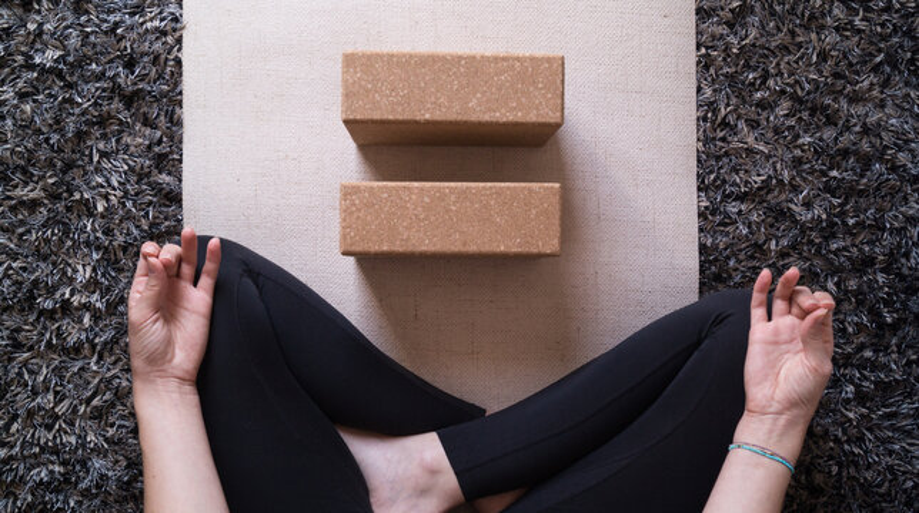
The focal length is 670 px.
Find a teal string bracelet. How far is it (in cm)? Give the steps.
Pixel: (762, 453)
Endpoints: (732, 443), (794, 466)
Apparent span = sqrt((794 - 732)^2 + (466 - 443)^2) = 66 px
Actual span: about 6.3 cm
Depth = focal length * actual span / apparent span = 670 * 6.3 / 66 = 64.0 cm
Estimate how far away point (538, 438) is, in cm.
69.7
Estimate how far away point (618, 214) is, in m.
0.804
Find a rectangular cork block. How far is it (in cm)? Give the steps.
Pixel: (450, 97)
Endpoints: (341, 97), (561, 100)
Apparent span = sqrt((561 - 341)^2 + (100 - 97)^2) = 220 px
Actual span: about 22.3 cm
Depth = focal length * actual span / apparent span = 670 * 22.3 / 220 = 67.9 cm
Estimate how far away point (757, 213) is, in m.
0.796
